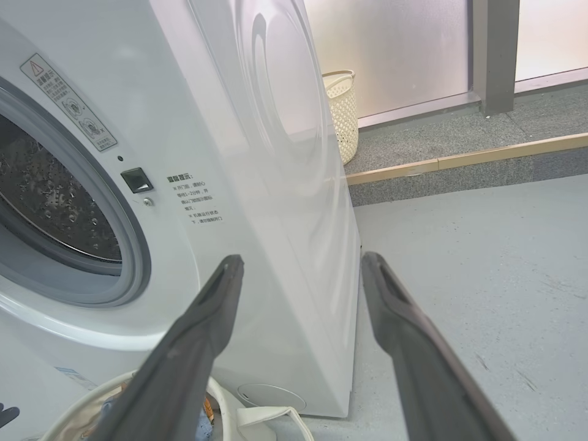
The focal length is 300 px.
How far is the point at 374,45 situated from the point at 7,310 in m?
1.164

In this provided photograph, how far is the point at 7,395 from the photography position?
82.2 cm

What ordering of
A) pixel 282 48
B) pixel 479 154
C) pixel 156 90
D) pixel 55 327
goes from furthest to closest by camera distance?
pixel 479 154 > pixel 55 327 > pixel 282 48 > pixel 156 90

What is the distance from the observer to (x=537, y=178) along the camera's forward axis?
0.813 meters

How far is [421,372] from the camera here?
0.070 m

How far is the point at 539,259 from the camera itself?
2.045ft

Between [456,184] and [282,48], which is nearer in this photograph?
[282,48]

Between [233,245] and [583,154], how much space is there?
0.957m

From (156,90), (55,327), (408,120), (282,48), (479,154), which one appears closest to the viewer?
(156,90)

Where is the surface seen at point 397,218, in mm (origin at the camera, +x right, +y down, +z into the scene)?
(301, -4, 876)

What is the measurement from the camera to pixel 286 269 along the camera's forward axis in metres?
0.317

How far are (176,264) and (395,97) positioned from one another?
3.403ft

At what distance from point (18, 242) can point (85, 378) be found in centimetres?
33.1

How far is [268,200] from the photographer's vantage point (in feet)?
0.962

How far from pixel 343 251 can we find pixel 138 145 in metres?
0.414

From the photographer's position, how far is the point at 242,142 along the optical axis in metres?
0.256

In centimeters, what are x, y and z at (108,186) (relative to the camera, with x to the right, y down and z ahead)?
(-17.7, -3.2, 28.8)

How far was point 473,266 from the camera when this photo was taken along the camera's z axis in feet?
2.185

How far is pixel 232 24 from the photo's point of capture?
0.254 m

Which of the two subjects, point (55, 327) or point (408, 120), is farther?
point (408, 120)

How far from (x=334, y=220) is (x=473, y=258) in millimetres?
383

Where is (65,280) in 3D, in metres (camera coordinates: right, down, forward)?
(-0.350, 0.091, 0.461)

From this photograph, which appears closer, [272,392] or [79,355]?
[272,392]
